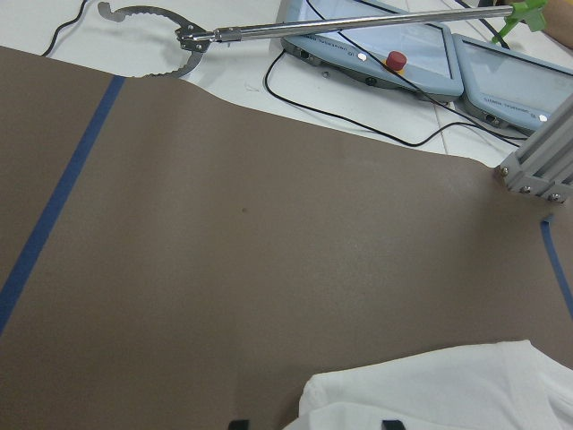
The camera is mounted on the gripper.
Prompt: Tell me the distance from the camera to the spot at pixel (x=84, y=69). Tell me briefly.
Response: Maybe 0.348 metres.

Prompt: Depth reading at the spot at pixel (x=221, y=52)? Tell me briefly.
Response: Depth: 0.589 metres.

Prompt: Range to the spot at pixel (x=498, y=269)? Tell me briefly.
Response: Estimated at 0.339 metres.

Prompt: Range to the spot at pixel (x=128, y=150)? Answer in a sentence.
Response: It's 0.310 metres away.

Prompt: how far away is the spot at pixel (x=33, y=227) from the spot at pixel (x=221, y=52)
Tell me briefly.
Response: Somewhere around 0.415 metres.

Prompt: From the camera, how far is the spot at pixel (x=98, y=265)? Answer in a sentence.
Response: It's about 0.252 metres away.

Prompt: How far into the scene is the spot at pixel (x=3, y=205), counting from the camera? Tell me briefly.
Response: About 0.258 metres from the camera.

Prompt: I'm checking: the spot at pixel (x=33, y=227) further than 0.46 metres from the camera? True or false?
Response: False.

